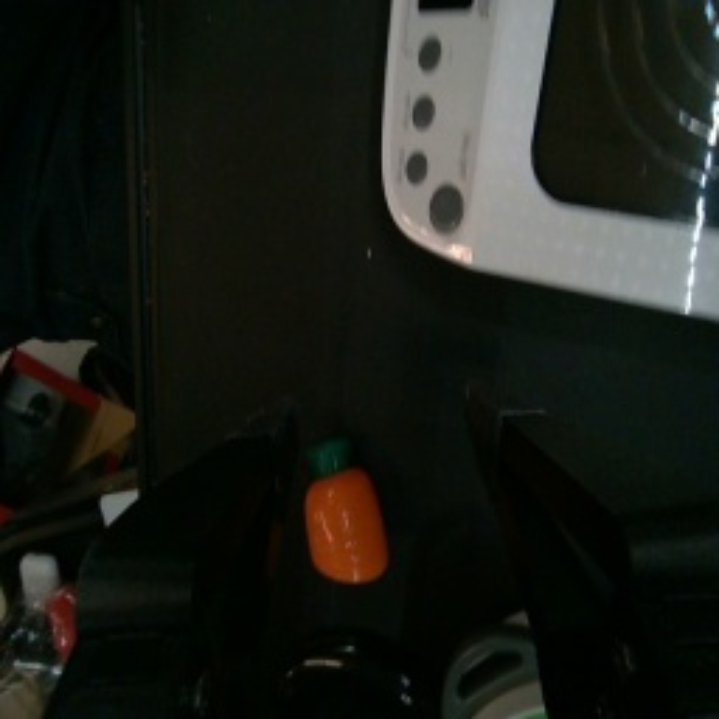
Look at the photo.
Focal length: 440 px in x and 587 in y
| range to the spot at pixel (557, 186) | 139 mm |
| farther one between the carrot at pixel (344, 526) and the white kitchen scale at pixel (563, 141) | the carrot |
| estimated 3D distance, the white kitchen scale at pixel (563, 141) to the spot at pixel (504, 141) | 18 mm |
| the spot at pixel (504, 141) distance from viewpoint | 141 mm |
